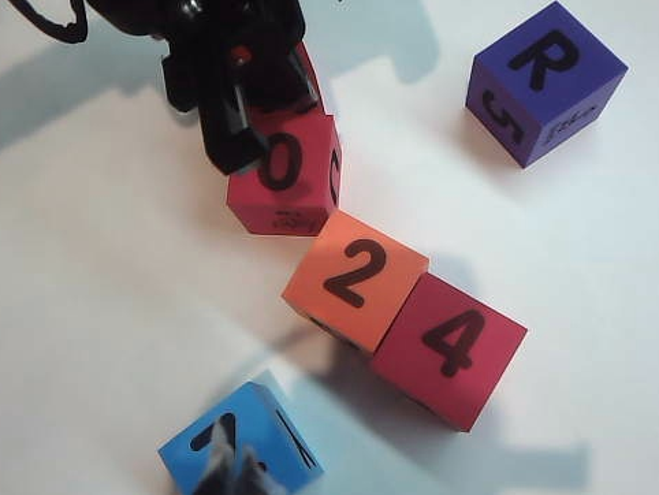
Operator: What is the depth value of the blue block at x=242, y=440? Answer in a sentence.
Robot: The blue block at x=242, y=440 lies at roughly 27 centimetres from the camera.
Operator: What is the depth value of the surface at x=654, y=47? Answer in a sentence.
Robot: The surface at x=654, y=47 lies at roughly 36 centimetres from the camera.
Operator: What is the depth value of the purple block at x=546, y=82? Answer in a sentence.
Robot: The purple block at x=546, y=82 lies at roughly 30 centimetres from the camera.
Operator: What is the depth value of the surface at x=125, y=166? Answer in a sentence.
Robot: The surface at x=125, y=166 lies at roughly 37 centimetres from the camera.
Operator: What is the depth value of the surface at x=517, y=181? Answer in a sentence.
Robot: The surface at x=517, y=181 lies at roughly 34 centimetres from the camera.
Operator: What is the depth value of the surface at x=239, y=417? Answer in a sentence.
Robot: The surface at x=239, y=417 lies at roughly 28 centimetres from the camera.
